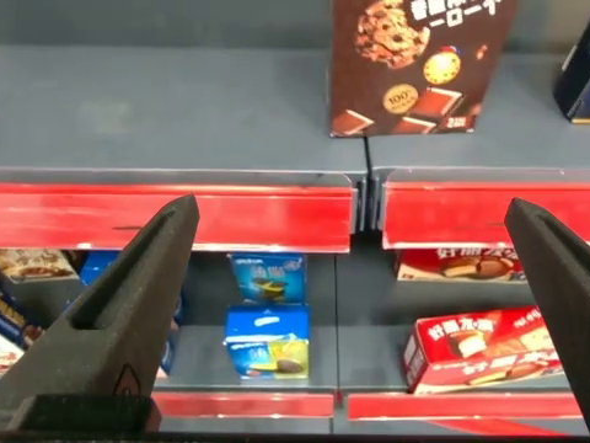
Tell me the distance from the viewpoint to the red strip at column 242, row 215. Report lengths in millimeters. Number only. 246
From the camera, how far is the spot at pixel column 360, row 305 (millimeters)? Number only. 646
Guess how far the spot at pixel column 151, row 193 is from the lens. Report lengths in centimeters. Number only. 24.3
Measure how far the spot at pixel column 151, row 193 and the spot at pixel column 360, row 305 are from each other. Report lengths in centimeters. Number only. 47.3
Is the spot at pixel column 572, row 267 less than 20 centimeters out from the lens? Yes.
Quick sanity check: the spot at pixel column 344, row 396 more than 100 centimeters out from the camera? No.
